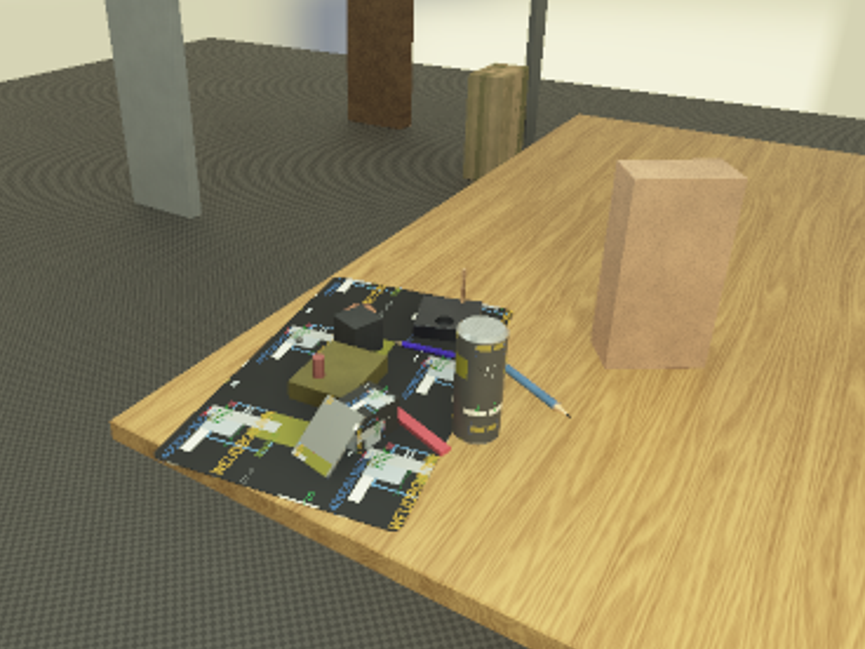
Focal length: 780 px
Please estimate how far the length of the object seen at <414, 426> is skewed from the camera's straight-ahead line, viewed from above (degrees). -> 42 degrees.
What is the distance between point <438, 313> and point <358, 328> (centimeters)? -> 13.7 centimetres.
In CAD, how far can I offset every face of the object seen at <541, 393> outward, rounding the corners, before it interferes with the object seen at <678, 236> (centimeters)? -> 10.6 centimetres.
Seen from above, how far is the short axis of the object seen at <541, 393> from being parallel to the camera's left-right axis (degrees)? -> 35 degrees.
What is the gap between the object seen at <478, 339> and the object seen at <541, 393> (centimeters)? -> 7.2 centimetres.
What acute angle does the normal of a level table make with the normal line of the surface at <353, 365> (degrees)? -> 0 degrees.
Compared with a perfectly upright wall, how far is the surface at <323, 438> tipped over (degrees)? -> 49 degrees.
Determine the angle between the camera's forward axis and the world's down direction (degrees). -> 60 degrees.
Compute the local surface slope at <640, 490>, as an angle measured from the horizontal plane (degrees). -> 0 degrees.
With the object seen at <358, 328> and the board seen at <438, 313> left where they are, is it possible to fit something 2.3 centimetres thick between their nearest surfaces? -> Yes.
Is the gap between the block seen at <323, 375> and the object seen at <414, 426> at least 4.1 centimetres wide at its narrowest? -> No.
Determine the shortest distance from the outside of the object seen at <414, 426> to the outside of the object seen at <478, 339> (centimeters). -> 1.7 centimetres.
